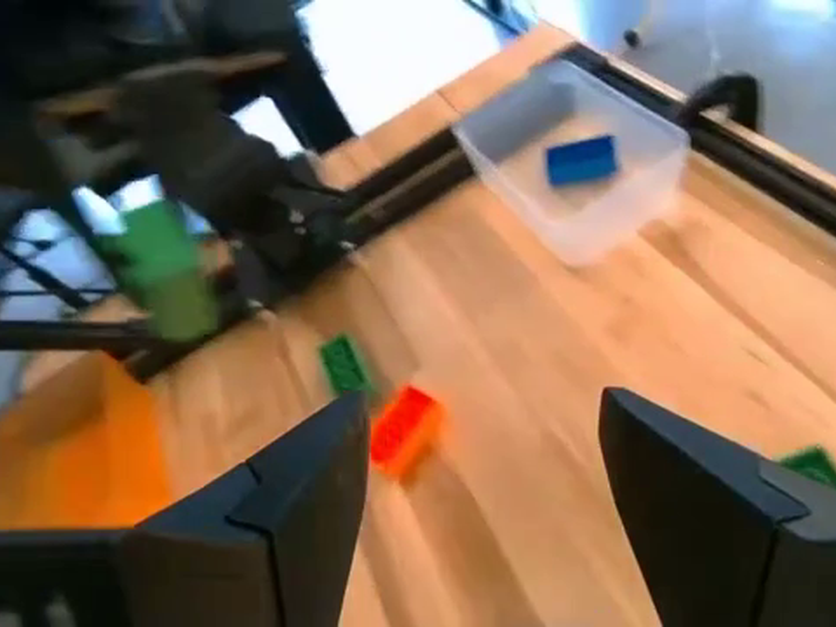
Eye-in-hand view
**A pointer held at the green block @ (815, 462) should indicate the red-orange block @ (404, 427). Which way in the image does it aim horizontally, right or left? Format: JSON**
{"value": "left"}

**If this image were mirrored top-to-bottom, would the red-orange block @ (404, 427) then be to the right or left of the green block @ (815, 462)? Format: JSON**
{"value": "left"}

